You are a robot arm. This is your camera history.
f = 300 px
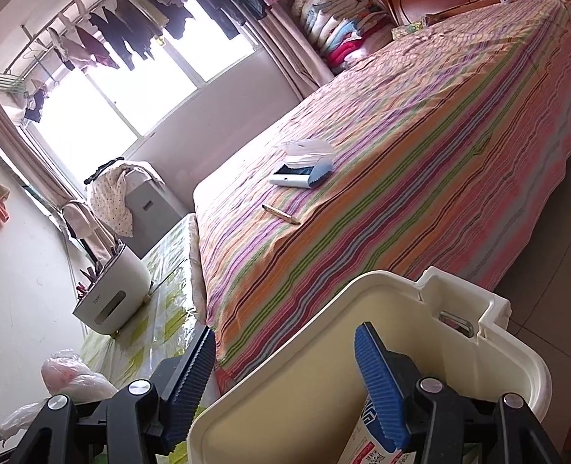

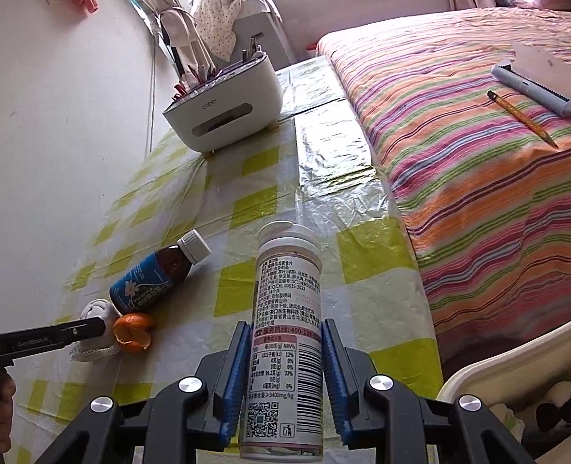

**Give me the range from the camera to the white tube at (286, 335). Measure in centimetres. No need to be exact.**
10

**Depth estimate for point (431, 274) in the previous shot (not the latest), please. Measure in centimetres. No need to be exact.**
18

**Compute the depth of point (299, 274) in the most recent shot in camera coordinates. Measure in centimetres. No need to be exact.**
12

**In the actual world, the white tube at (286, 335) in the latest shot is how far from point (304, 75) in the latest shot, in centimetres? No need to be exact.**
75

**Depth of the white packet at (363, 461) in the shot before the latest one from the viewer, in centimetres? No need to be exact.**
18

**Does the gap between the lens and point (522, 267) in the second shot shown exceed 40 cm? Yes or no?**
no

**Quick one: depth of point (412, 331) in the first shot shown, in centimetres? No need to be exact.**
21

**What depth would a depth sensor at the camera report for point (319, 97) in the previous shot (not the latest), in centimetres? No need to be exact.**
134

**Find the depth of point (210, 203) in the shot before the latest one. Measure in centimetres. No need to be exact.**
96

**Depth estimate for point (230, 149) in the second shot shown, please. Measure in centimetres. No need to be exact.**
51

